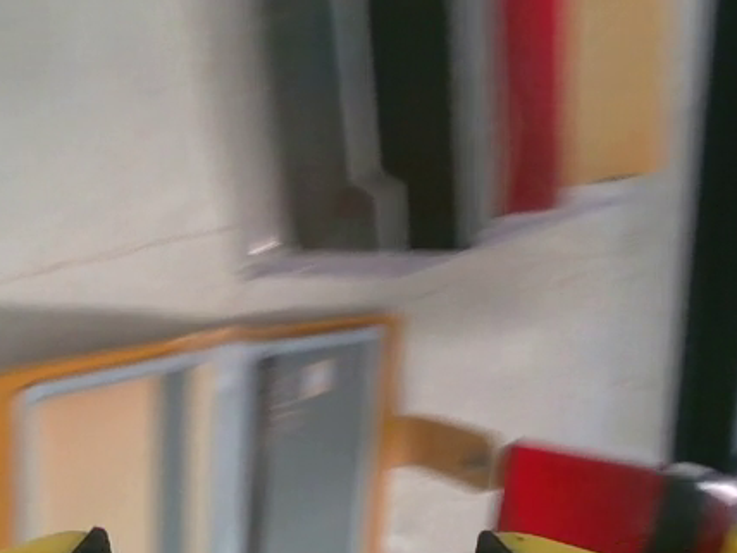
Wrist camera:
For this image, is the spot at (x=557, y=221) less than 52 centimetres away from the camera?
yes
